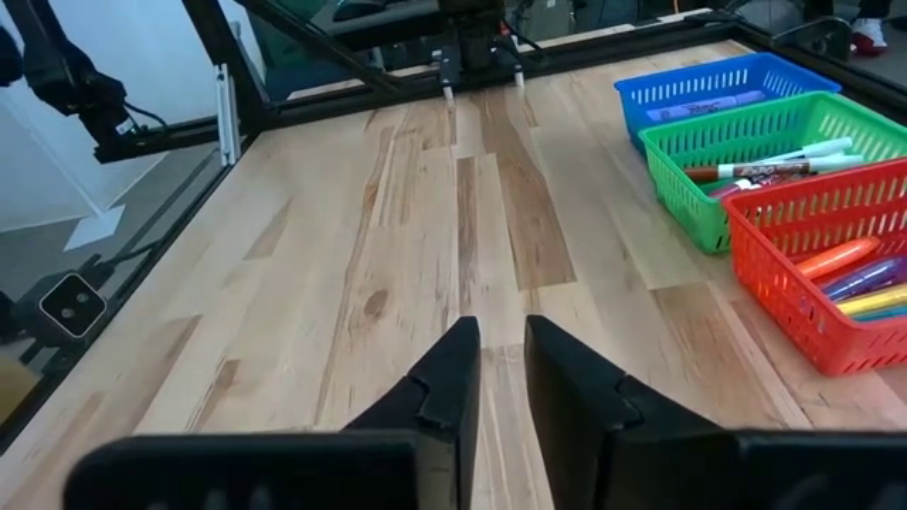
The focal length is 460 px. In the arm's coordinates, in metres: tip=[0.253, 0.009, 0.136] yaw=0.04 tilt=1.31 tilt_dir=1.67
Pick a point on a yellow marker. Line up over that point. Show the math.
Yellow marker: pixel (865, 303)
Where the gripper would land: below the picture
Error right in the picture ≈ 0.194 m
Error up in the picture ≈ 0.118 m
Picture right, in the arm's axes = (cos(yaw), sin(yaw)) = (cos(0.04), sin(0.04)) = (0.999, 0.040)
Picture up, in the arm's axes = (-sin(yaw), cos(yaw)) = (-0.040, 0.999)
Move = error right × picture right + error up × picture up = 0.194 × (0.999, 0.040) + 0.118 × (-0.040, 0.999) = (0.189, 0.126) m
Target = tip + move = (0.253, 0.009) + (0.189, 0.126) = (0.442, 0.135) m
Length of the move = √(0.189² + 0.126²) = 0.227 m
Lined up before moving (within 0.02 m)? 0.227 ≥ 0.02, so no
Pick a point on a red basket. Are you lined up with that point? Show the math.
Red basket: pixel (795, 218)
Where the gripper would land: below the picture
Error right in the picture ≈ 0.184 m
Error up in the picture ≈ 0.178 m
Picture right, in the arm's axes = (cos(yaw), sin(yaw)) = (cos(0.04), sin(0.04)) = (0.999, 0.040)
Picture up, in the arm's axes = (-sin(yaw), cos(yaw)) = (-0.040, 0.999)
Move = error right × picture right + error up × picture up = 0.184 × (0.999, 0.040) + 0.178 × (-0.040, 0.999) = (0.177, 0.185) m
Target = tip + move = (0.253, 0.009) + (0.177, 0.185) = (0.430, 0.194) m
Length of the move = √(0.177² + 0.185²) = 0.256 m
Lined up (within 0.02 m)? 0.256 ≥ 0.02, so no
